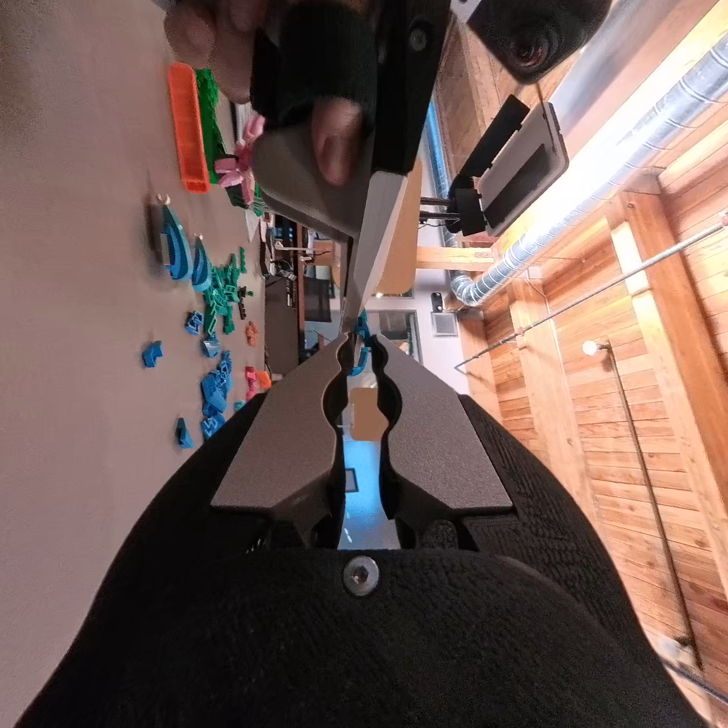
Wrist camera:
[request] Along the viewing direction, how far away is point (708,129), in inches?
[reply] Approximately 80.1 in.
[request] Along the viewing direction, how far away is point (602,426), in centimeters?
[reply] About 284.5 cm.
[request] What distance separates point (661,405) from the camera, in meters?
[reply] I'd say 2.365 m.
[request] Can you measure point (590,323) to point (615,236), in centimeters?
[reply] I'd say 91.1 cm.
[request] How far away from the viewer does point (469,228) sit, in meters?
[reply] 0.960 m.
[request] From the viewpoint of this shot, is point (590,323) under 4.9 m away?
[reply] yes
